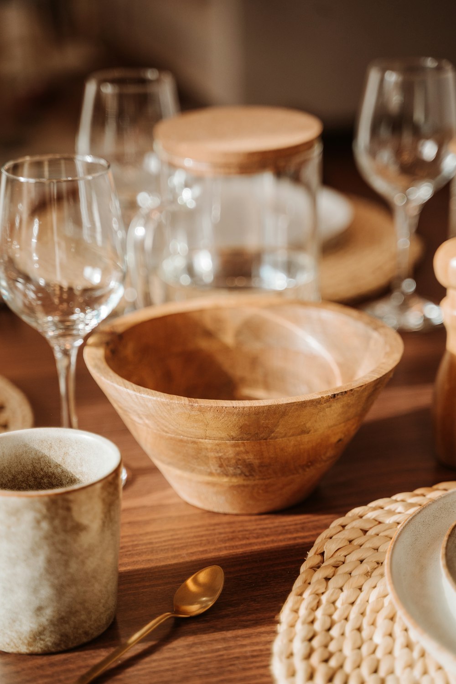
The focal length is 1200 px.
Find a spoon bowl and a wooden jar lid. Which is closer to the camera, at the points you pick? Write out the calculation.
Spoon bowl: at (199, 592), depth ≈ 65.5 cm
Wooden jar lid: at (235, 137), depth ≈ 87.2 cm
Depths: 65.5 < 87.2
Closer to the camera: spoon bowl
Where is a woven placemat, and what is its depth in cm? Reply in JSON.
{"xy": [363, 255], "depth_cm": 107.4}
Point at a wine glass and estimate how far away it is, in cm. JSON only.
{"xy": [127, 132], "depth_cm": 101.6}
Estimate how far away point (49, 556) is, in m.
0.603
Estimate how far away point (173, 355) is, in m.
0.767
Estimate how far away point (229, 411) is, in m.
0.648
